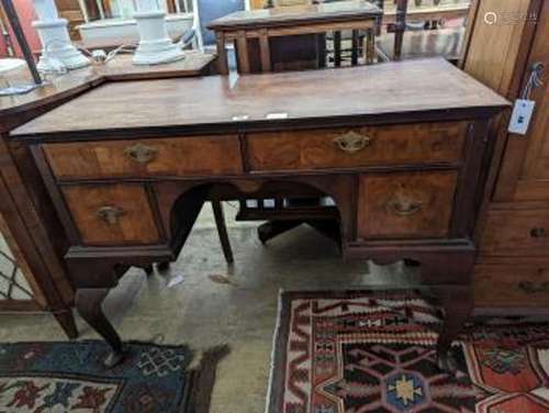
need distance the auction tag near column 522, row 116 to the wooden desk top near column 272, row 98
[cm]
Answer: 55.9 cm
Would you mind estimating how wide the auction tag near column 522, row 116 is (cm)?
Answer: 4.1 cm
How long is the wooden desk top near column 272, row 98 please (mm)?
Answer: 1110 mm
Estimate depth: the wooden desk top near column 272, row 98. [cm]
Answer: 116.7 cm
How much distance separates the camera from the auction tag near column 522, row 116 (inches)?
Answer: 44.2 in
